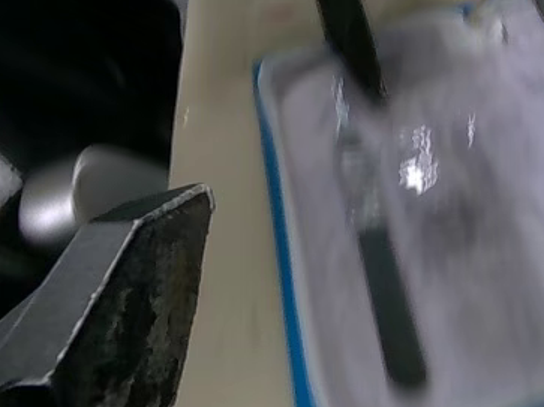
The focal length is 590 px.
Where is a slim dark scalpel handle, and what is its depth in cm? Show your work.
Pixel: (397, 337)
Edge pixels: (371, 228), (411, 389)
Apparent size = sqrt((411 - 371)^2 + (389 - 228)^2) = 166 px
Physical size ≈ 5.3 cm
Depth = focal length * physical size / apparent size = 590 * 5.3 / 166 = 18.8 cm
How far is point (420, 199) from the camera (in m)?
0.200
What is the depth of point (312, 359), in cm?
17.7
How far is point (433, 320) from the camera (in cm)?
17.5
